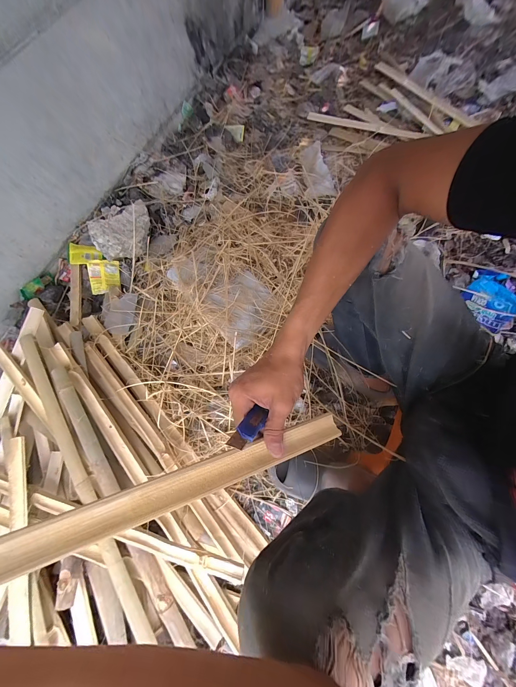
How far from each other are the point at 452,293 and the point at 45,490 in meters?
0.941

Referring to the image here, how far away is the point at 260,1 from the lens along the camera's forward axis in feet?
3.615

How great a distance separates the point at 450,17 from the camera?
1.110 m

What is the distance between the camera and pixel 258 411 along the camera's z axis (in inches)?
11.97

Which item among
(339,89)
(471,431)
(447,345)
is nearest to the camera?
(471,431)

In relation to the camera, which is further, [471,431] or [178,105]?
[178,105]

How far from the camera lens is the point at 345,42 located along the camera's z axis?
3.923 feet

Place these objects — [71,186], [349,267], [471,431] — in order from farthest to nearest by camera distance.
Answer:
[71,186], [471,431], [349,267]

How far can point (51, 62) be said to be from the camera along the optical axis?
2.262ft

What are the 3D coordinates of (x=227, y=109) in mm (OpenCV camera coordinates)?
(-129, -1006, 1100)

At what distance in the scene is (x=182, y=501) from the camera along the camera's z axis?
0.818 ft

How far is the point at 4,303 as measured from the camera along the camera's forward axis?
826mm

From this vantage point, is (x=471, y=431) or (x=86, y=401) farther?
(x=86, y=401)

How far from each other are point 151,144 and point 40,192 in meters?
0.478

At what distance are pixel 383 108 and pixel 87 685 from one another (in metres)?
1.572

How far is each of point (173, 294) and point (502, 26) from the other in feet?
5.764

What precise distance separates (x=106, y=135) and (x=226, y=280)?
694mm

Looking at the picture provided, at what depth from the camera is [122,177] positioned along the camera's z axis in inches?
39.32

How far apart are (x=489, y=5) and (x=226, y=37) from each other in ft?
3.743

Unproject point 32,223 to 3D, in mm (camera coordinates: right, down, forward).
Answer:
(-713, -381, 812)

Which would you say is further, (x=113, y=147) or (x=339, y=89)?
(x=339, y=89)

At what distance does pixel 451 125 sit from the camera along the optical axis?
972 mm

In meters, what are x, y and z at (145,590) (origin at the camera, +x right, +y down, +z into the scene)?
(-0.256, 0.561, 0.581)
